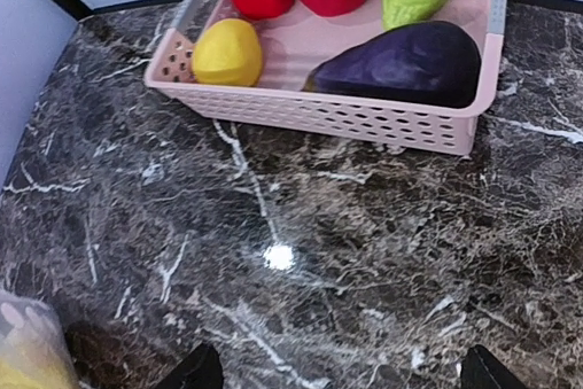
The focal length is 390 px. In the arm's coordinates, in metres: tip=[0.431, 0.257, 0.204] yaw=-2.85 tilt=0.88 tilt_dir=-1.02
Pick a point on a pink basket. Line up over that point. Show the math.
Pink basket: at (298, 40)
Going straight down, the gripper lands at: (419, 339)
Error right in the picture ≈ -0.101 m
Error up in the picture ≈ 0.281 m
Picture right, in the arm's axes = (cos(yaw), sin(yaw)) = (cos(-2.85), sin(-2.85)) = (-0.958, -0.287)
Picture up, in the arm's axes = (-sin(yaw), cos(yaw)) = (0.287, -0.958)
Move = error right × picture right + error up × picture up = -0.101 × (-0.958, -0.287) + 0.281 × (0.287, -0.958) = (0.177, -0.240) m
New position = tip + move = (0.431, 0.257) + (0.177, -0.240) = (0.608, 0.017) m
Length of the move = √(0.177² + (-0.240)²) = 0.298 m
Lined up to begin with (within 0.02 m)? 0.298 ≥ 0.02, so no
